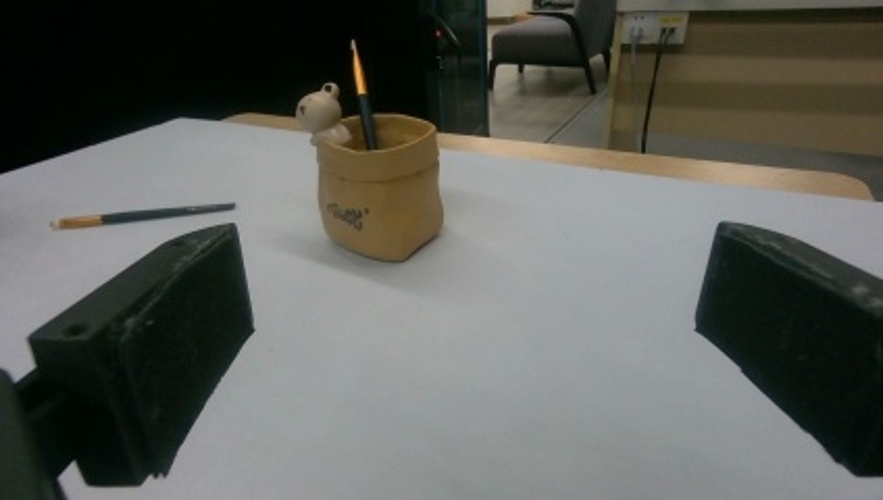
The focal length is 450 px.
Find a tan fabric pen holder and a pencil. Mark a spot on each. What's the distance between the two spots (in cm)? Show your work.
Tan fabric pen holder: pixel (382, 211), depth ≈ 27.6 cm
Pencil: pixel (84, 221), depth ≈ 37.5 cm
Offset in the image plane ≈ 26.2 cm
Depth offset = 37.5 - 27.6 = 9.9 cm
Straight-line distance = √(offset in the image plane² + depth offset²) = √(26.2² + 9.9²) = 28.0 cm
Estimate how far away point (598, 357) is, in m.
0.213
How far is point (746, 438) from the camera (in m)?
0.170
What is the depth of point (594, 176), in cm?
38.5
